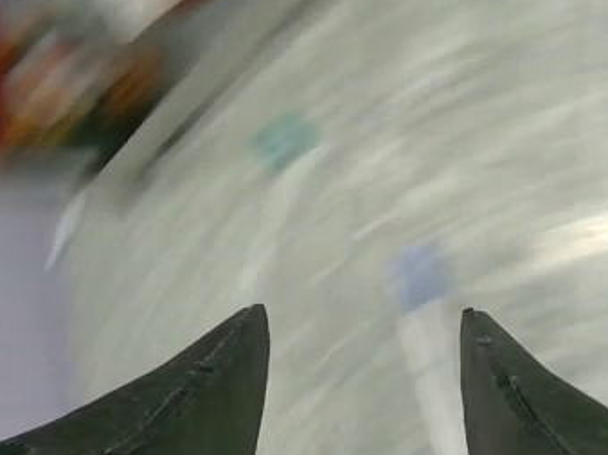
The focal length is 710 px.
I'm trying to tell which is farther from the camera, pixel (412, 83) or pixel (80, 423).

pixel (412, 83)

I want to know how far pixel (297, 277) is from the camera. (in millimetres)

448

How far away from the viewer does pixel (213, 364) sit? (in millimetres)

113

